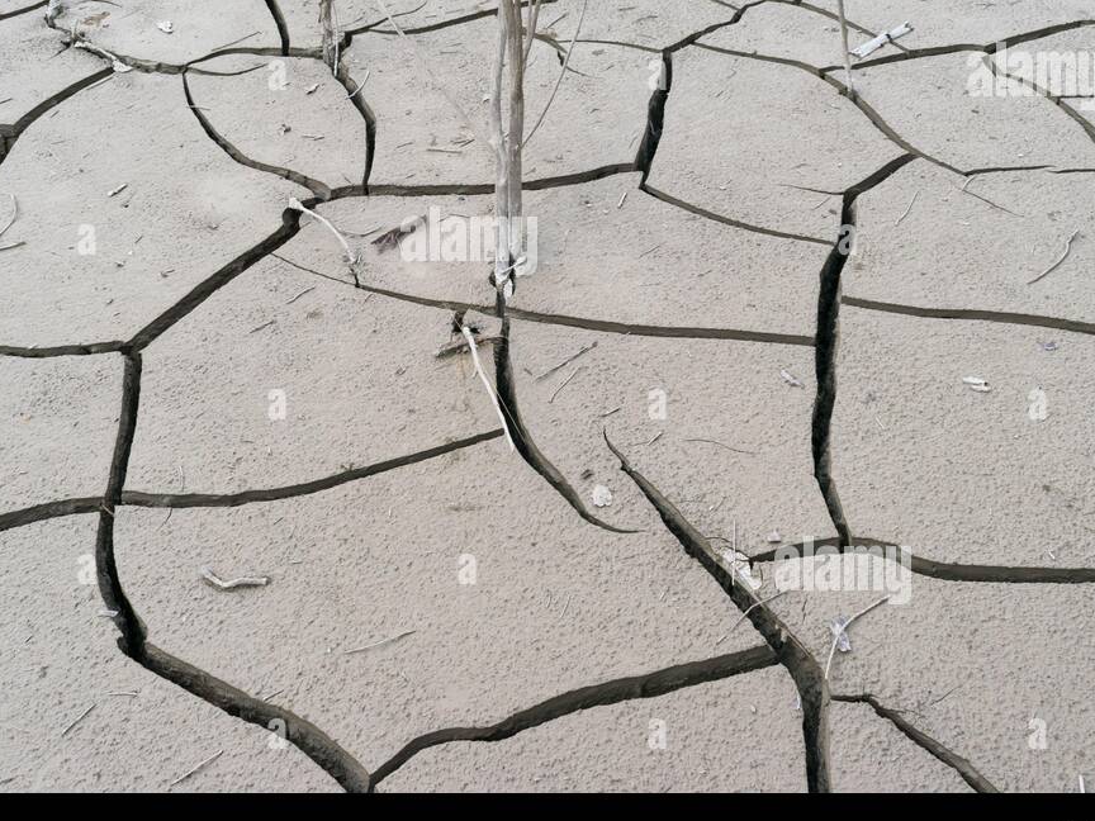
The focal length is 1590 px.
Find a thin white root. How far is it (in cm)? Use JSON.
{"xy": [487, 385], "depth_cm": 165.0}
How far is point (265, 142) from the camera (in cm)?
206.1
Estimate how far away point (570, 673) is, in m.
1.389
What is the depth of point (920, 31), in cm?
229.9
